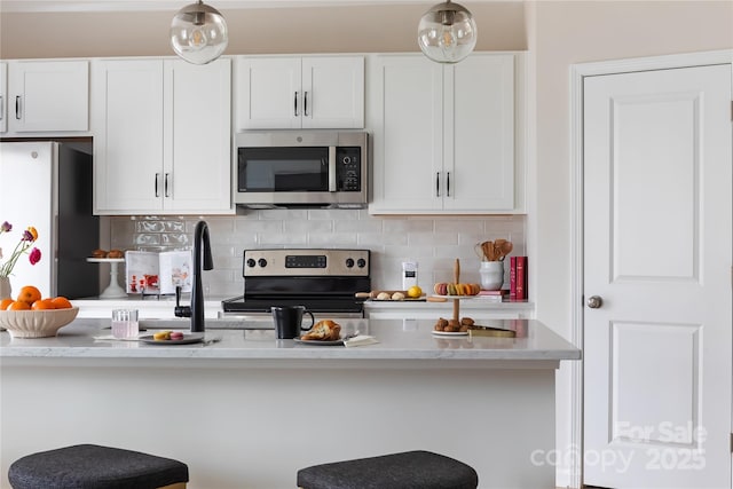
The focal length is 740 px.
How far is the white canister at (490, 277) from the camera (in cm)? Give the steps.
Opposite edges: (492, 261), (492, 290)
Physical size ≈ 16.8 cm
Size in the image = 290 − 261 = 29 px
Depth = focal length × physical size ÷ size in the image = 740 × 16.8 ÷ 29 = 428.7 cm
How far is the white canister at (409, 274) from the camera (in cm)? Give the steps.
Opposite edges: (406, 261), (406, 290)
Physical size ≈ 16.4 cm
Size in the image = 290 − 261 = 29 px
Depth = focal length × physical size ÷ size in the image = 740 × 16.4 ÷ 29 = 418.5 cm
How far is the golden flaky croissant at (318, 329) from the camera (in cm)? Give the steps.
Opposite edges: (300, 337), (340, 337)
Physical size ≈ 11.7 cm
Size in the image = 340 − 300 = 40 px
Depth = focal length × physical size ÷ size in the image = 740 × 11.7 ÷ 40 = 216.4 cm
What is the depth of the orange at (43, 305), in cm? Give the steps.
Opposite edges: (31, 306), (54, 304)
Physical size ≈ 7.1 cm
Size in the image = √((54 − 31)² + (306 − 304)²) = 23 px
Depth = focal length × physical size ÷ size in the image = 740 × 7.1 ÷ 23 = 228.4 cm
